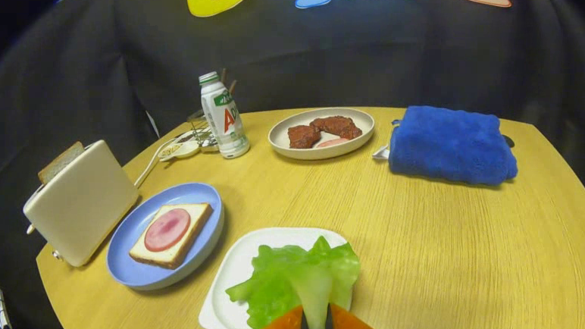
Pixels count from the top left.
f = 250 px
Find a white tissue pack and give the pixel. No white tissue pack in view, so I can't say.
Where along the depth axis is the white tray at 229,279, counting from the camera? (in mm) 232 millimetres
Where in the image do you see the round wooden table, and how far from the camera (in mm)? 467,261, 188 millimetres
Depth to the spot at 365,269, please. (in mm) 216 millimetres
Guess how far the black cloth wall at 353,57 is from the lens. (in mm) 645 millimetres
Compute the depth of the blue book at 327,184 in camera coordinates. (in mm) I don't see the blue book anywhere in the frame.
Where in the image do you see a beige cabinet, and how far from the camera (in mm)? I don't see any beige cabinet in this image.
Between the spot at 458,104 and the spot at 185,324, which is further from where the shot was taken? the spot at 458,104
